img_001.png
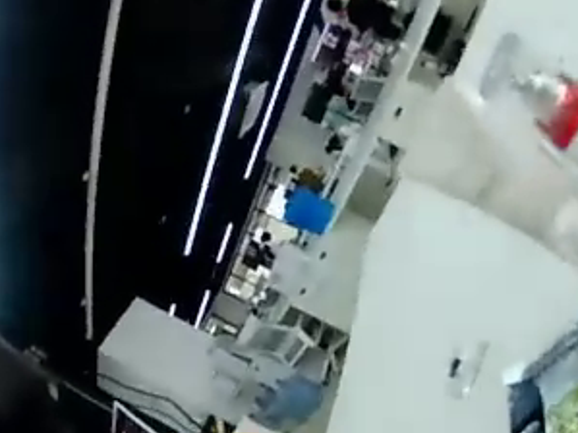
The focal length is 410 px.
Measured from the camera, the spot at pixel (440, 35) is 2.93 m away.
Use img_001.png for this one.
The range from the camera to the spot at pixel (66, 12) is 2.01 m.
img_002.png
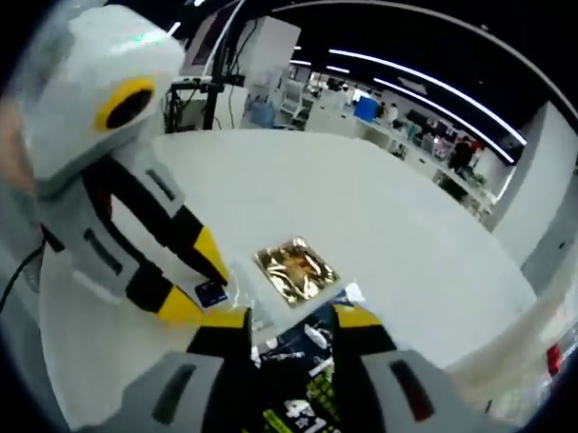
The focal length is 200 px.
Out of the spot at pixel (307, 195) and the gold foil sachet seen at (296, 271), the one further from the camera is the spot at pixel (307, 195).
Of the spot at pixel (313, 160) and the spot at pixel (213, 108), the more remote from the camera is the spot at pixel (213, 108).
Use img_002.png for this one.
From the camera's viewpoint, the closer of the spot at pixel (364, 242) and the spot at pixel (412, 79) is the spot at pixel (364, 242).
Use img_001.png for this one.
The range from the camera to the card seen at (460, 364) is 0.39 m.
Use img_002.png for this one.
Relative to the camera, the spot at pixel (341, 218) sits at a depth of 0.28 m.
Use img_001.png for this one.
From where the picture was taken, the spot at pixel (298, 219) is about 3.12 m away.
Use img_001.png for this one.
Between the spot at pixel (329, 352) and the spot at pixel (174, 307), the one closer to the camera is the spot at pixel (329, 352).
